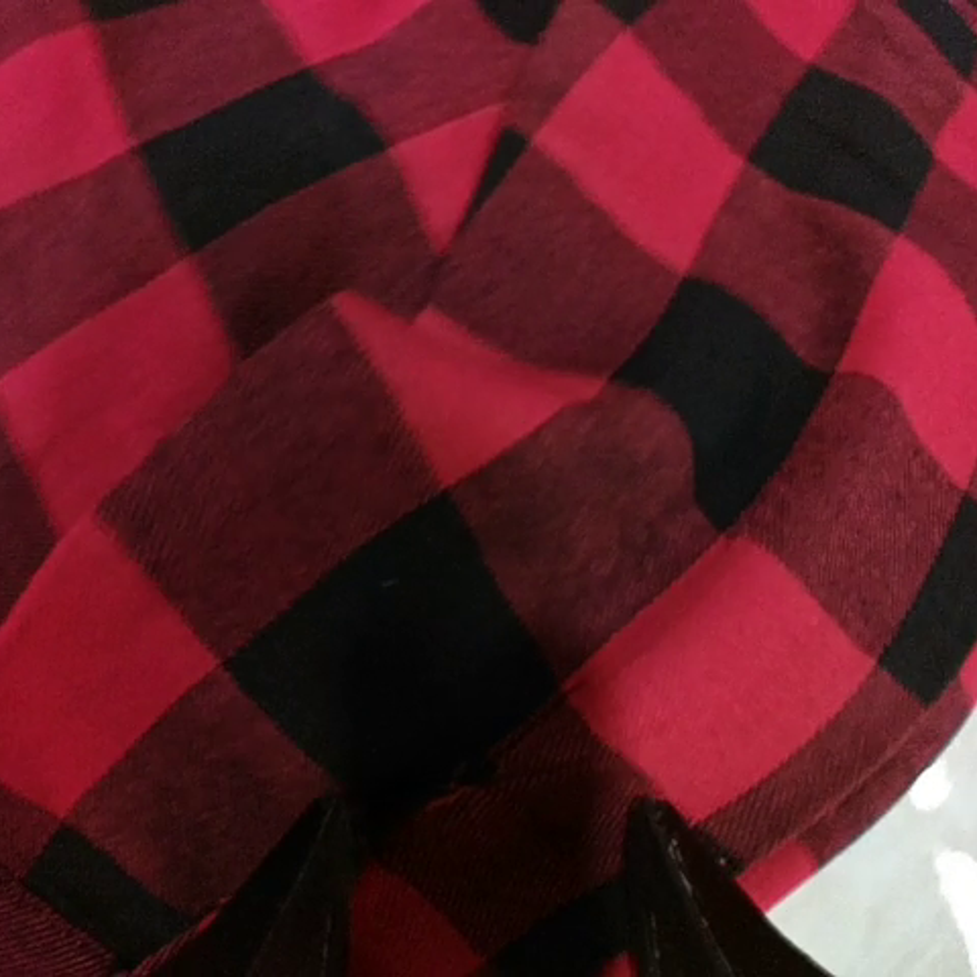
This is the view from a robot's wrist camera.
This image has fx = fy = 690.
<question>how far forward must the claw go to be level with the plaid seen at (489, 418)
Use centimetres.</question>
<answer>Still 3 centimetres.</answer>
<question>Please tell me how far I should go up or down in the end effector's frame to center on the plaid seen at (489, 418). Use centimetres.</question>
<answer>The gripper should go 5 centimetres up.</answer>
